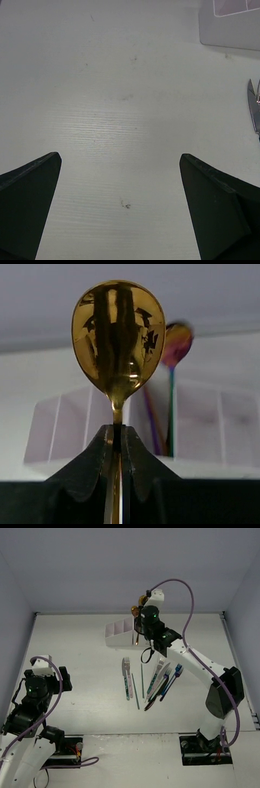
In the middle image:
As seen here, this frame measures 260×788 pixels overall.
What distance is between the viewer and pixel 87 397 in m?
0.37

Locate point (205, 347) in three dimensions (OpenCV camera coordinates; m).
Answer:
(0.126, -0.077, 0.506)

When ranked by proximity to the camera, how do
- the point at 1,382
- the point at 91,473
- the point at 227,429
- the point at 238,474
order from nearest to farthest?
1. the point at 91,473
2. the point at 238,474
3. the point at 227,429
4. the point at 1,382

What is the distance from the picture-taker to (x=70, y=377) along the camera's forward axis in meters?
0.52

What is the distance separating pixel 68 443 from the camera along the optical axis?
372 millimetres

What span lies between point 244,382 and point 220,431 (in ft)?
0.49

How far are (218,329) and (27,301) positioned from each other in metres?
0.33

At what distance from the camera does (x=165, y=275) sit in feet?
1.44

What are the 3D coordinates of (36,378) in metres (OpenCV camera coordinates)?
(-0.169, -0.028, 0.535)

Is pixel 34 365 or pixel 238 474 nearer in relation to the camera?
pixel 238 474

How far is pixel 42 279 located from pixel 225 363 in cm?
31.4

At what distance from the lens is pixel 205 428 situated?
361mm

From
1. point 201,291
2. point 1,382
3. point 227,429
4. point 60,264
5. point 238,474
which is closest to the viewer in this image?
point 238,474

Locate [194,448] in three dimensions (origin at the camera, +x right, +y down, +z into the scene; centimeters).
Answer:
(7.3, 6.3, 35.0)

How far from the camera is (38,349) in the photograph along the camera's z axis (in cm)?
57.2

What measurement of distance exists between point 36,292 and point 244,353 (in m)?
0.35

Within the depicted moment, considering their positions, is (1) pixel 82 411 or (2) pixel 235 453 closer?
(2) pixel 235 453

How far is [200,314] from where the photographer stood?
1.669ft

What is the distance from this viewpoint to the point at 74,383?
0.52m

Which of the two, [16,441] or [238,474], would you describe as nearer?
[238,474]

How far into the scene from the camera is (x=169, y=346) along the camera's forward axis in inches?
11.82

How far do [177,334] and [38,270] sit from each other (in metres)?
0.26

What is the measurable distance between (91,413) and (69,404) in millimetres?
54
